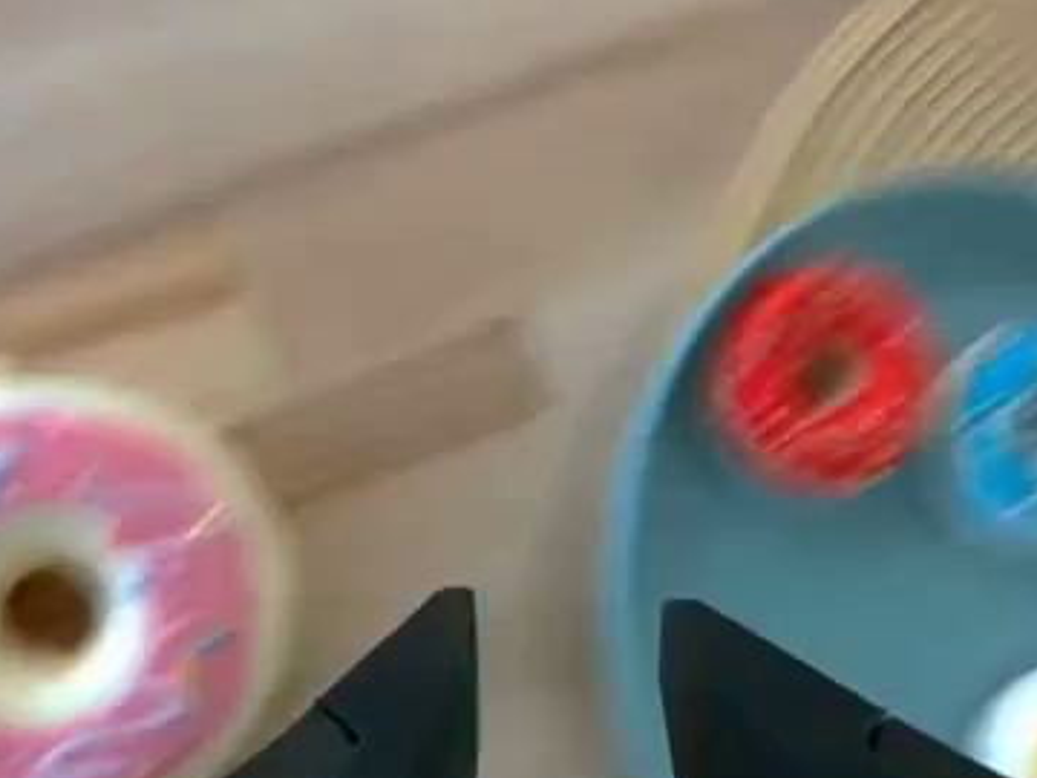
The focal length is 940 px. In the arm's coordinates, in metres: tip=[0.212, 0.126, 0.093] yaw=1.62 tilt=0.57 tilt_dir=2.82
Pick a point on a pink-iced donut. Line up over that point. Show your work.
Pink-iced donut: pixel (30, 638)
Spot straight below the gripper: (449, 640)
Offset right in the image ≈ -0.077 m
Offset up in the image ≈ 0.000 m
Image right, in the arm's axes = (cos(yaw), sin(yaw)) = (cos(1.62), sin(1.62)) = (-0.049, 0.999)
Image up, in the arm's axes = (-sin(yaw), cos(yaw)) = (-0.999, -0.049)
Move = offset right × image right + offset up × image up = -0.077 × (-0.049, 0.999) + 0.000 × (-0.999, -0.049) = (0.004, -0.077) m
Target = tip + move = (0.212, 0.126) + (0.004, -0.077) = (0.216, 0.049) m
Distance to move = √(0.004² + (-0.077)²) = 0.077 m
Lined up before the move (within 0.02 m)? 0.077 ≥ 0.02, so no
